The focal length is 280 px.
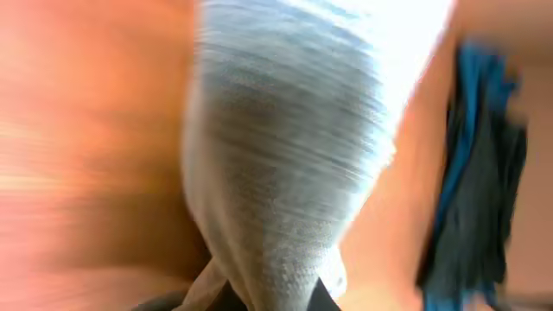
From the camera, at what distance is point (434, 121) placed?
527mm

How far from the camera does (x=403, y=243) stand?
484mm

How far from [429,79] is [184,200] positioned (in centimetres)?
47.2

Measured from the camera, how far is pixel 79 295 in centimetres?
17.5

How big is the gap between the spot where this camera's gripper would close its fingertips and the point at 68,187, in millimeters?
144

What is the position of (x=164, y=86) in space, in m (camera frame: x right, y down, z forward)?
(-0.080, -0.049, 0.198)

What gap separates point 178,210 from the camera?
21.2cm

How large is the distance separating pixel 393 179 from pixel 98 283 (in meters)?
0.40

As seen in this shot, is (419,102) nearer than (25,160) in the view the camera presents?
No

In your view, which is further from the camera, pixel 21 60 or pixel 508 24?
pixel 508 24

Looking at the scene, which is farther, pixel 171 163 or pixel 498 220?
pixel 498 220

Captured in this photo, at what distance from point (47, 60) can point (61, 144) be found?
47 millimetres

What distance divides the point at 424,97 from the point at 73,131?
1.667 feet

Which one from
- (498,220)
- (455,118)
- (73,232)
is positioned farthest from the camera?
(498,220)

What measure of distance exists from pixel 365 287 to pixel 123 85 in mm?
404

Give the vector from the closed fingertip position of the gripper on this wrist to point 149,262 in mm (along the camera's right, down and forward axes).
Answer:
(-92, 43, 106)

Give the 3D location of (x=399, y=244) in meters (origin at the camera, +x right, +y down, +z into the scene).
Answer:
(0.208, 0.149, 0.474)

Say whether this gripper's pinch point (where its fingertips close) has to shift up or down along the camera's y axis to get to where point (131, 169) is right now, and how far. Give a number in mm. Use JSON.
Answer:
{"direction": "up", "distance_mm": 25}

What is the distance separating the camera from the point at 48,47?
0.15 metres

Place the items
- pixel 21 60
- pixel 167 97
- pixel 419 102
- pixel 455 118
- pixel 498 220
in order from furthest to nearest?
1. pixel 498 220
2. pixel 455 118
3. pixel 419 102
4. pixel 167 97
5. pixel 21 60

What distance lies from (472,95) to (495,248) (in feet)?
1.16

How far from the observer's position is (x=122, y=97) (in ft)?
0.59

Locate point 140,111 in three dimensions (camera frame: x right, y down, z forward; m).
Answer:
(-0.093, -0.030, 0.189)

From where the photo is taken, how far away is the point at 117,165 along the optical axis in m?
0.18

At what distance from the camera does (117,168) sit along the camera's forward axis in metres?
0.18

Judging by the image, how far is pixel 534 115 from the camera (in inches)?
28.25

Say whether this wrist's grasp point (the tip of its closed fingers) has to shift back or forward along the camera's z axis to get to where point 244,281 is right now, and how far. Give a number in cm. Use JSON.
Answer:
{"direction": "back", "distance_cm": 2.9}
